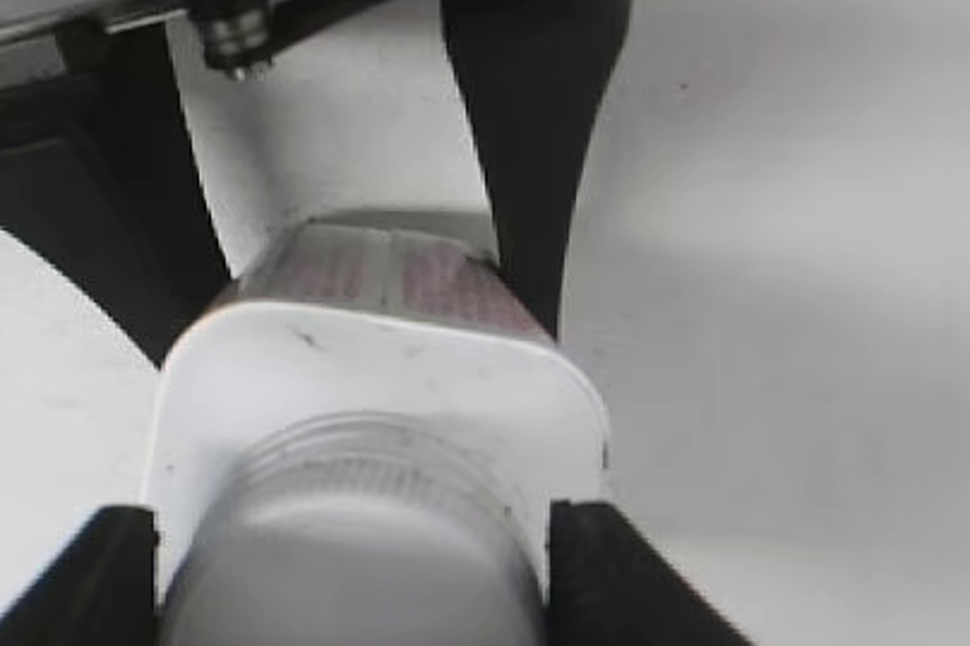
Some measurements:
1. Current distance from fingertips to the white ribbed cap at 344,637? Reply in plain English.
My estimate: 0.4 in.
